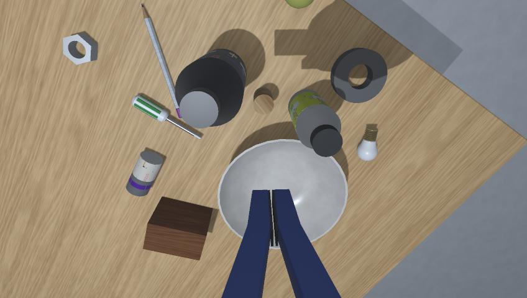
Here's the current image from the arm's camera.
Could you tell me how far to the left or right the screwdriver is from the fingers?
left by 0.140 m
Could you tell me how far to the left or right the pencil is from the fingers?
left by 0.130 m
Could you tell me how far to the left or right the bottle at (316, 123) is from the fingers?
right by 0.053 m
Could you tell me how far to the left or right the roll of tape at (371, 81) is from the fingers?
right by 0.142 m
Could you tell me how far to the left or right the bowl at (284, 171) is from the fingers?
right by 0.035 m
